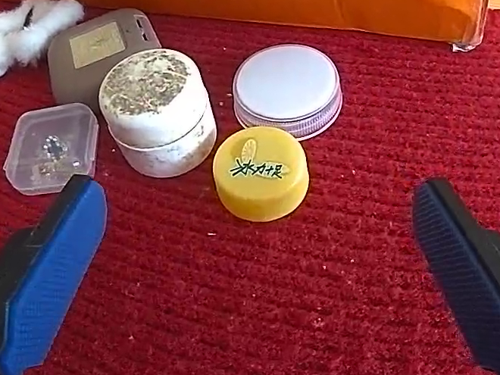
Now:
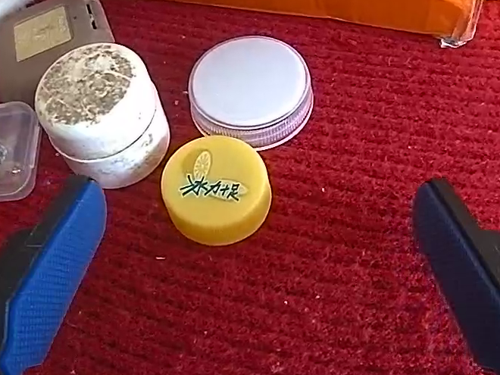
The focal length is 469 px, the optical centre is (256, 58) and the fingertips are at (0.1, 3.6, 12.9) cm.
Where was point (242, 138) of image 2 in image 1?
[282, 128]
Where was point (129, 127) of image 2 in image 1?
[185, 119]
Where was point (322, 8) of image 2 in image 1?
[347, 20]
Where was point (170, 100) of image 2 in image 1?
[215, 102]
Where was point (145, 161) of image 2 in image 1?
[196, 151]
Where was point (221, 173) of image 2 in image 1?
[265, 156]
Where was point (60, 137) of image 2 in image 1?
[124, 128]
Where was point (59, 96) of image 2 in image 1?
[122, 92]
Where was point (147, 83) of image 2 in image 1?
[199, 82]
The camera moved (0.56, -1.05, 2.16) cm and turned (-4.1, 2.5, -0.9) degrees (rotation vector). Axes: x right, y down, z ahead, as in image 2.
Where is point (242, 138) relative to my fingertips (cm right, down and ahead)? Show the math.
In image 1: (282, 128)
Lens distortion: small
Corrected for the turn = (282, 128) rotated by (4.1, -2.5, 0.9) degrees = (261, 94)
Shift in y = 94 - 138 = -44 px
Pixels from centre = 94 - 58 = 36 px
Depth = (focal length * move down - pixels from centre * move ahead) / shift = (469 * (-1.05) - 36 * 2.16) / (-44) = (-492.45 - 77.76) / (-44) = -570.21 / (-44) = 13.0 cm
Right of the camera = (x - centre x) * depth / focal length = (242 - 256) * 13.0 / 469 = -0.4 cm
Down from the camera = (y - centre y) * depth / focal length = (138 - 58) * 13.0 / 469 = 2.2 cm
Offset = (right, down, depth) - fingertips = (-0.4, 2.2, 13.0) - (0.1, 3.6, 12.9) = (-0.5, -1.4, 0.1) cm
Between the fingers? maybe
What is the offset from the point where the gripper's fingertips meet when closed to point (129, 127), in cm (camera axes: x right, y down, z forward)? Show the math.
In image 1: (185, 119)
Lens distortion: small
Corrected for the turn = (185, 119) rotated by (4.1, -2.5, 0.9) degrees = (164, 84)
Shift in y = 84 - 127 = -43 px
Pixels from centre = 84 - 58 = 26 px
Depth = (focal length * move down - pixels from centre * move ahead) / shift = (469 * (-1.05) - 26 * 2.16) / (-43) = (-492.45 - 56.16) / (-43) = -548.61 / (-43) = 12.8 cm
Right of the camera ~ -3.6 cm
Down from the camera ~ 1.9 cm
Offset = (right, down, depth) - fingertips = (-3.6, 1.9, 12.8) - (0.1, 3.6, 12.9) = (-3.7, -1.7, -0.1) cm
Between the fingers? maybe
